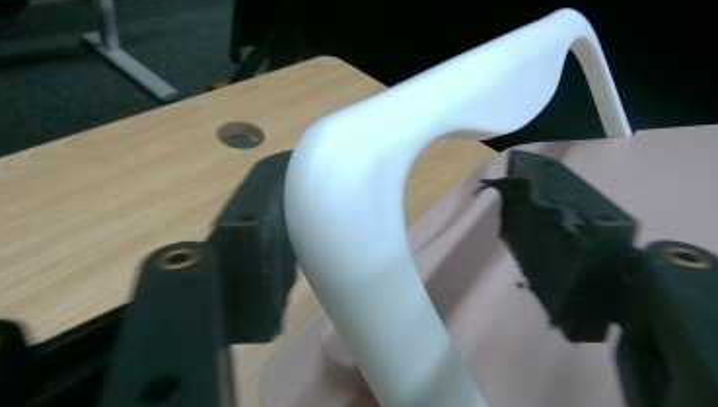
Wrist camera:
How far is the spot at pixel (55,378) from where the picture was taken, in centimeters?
around 6.6 cm
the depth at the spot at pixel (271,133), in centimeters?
around 47.7 cm
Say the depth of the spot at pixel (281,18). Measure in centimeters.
around 144.0 cm
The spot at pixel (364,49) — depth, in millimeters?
around 1300 mm
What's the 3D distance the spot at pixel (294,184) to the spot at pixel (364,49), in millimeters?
around 1307 mm
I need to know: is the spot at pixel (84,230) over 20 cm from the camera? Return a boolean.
true
